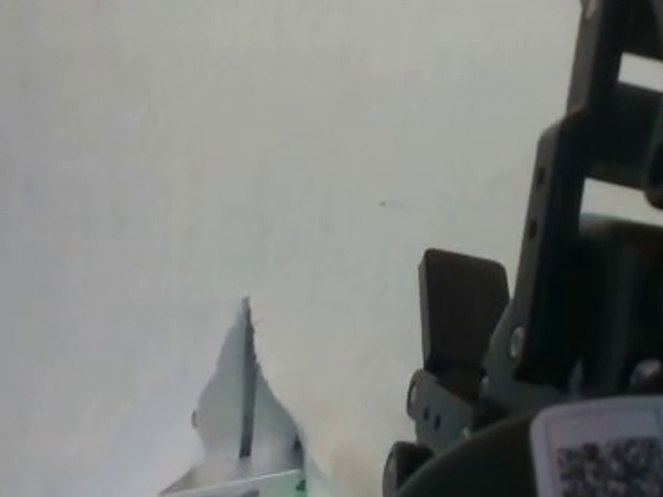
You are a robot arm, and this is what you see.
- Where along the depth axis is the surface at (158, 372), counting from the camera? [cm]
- Roughly 68 centimetres from the viewpoint.
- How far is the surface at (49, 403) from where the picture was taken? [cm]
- Maybe 68 centimetres.
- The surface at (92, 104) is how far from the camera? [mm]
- About 540 millimetres from the camera.
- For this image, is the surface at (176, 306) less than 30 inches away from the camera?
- yes
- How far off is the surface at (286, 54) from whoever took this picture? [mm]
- I'd estimate 550 millimetres.
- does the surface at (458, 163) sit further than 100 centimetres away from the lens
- no
